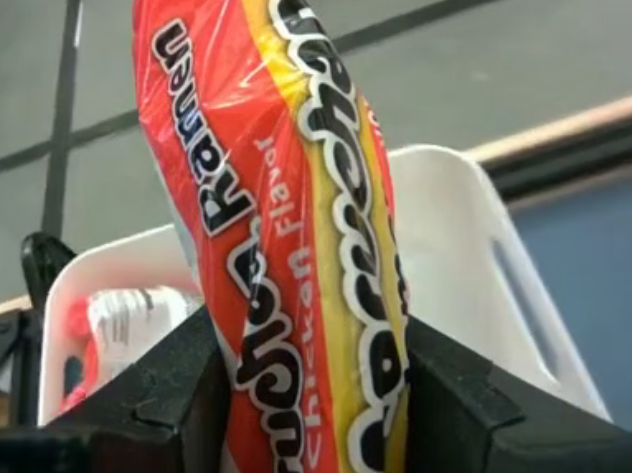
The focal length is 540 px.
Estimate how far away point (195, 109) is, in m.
0.093
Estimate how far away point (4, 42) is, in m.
2.212
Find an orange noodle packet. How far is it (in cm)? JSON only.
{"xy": [284, 254], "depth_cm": 7.6}
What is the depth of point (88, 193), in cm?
158.7
